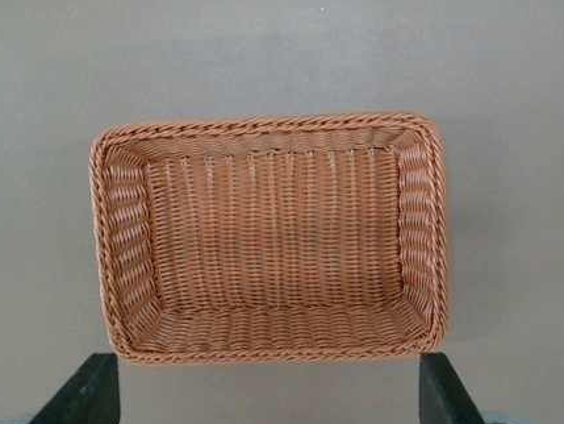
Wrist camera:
Input: Compute the distance between the fingertips and the brown basket at column 262, row 238. I need it in cm.
Output: ~39.3 cm
